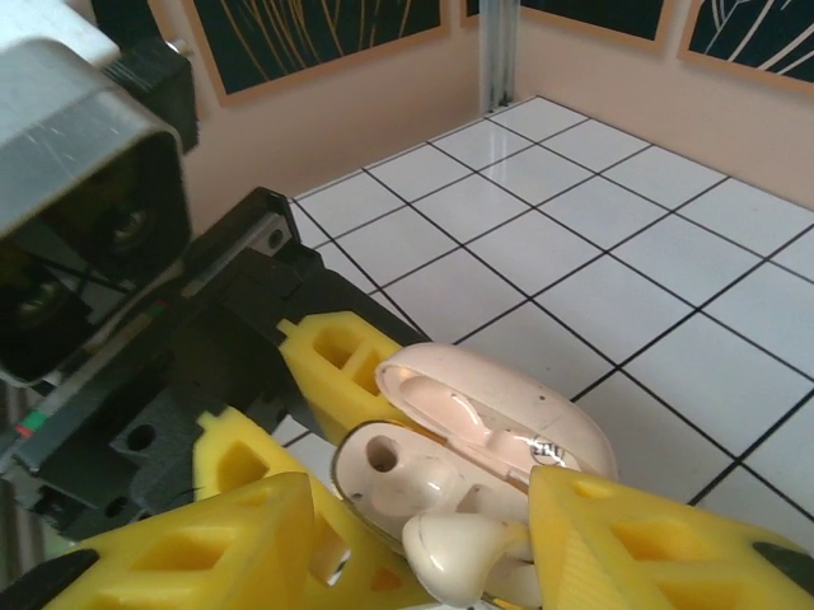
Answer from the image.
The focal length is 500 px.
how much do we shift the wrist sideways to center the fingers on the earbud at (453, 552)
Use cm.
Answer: Right 0.6 cm
